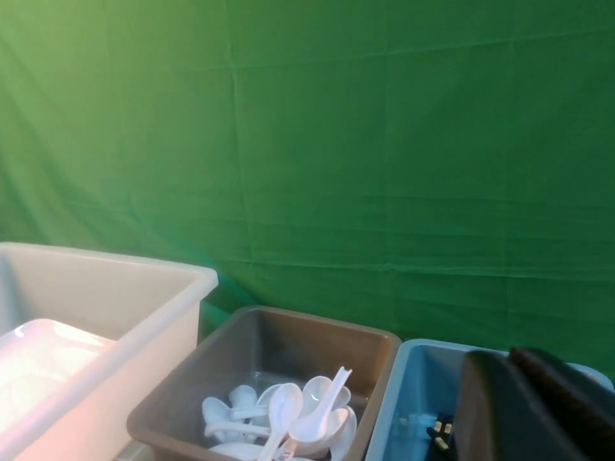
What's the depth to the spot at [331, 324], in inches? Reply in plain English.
The spot at [331, 324] is at a depth of 29.6 in.
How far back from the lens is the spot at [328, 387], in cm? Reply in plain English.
The estimated depth of the spot at [328, 387] from the camera is 69.4 cm.
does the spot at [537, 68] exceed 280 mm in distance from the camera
Yes
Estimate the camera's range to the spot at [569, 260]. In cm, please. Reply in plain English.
In this image, the depth of the spot at [569, 260] is roughly 63.0 cm.
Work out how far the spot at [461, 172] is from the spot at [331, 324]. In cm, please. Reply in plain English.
The spot at [331, 324] lies at a distance from the spot at [461, 172] of about 25.5 cm.
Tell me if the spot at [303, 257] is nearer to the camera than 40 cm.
No
